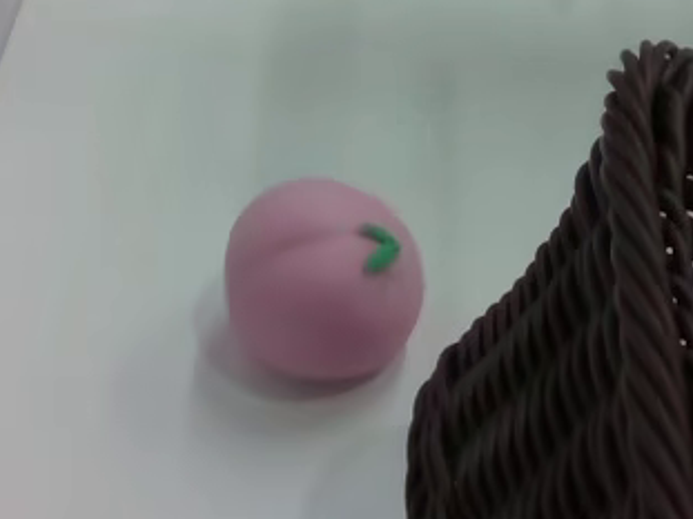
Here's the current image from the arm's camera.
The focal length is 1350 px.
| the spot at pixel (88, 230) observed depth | 51 cm |
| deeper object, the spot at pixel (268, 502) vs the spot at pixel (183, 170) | The spot at pixel (183, 170) |
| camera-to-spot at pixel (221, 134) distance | 54 cm |
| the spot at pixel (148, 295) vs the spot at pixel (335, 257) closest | The spot at pixel (335, 257) |
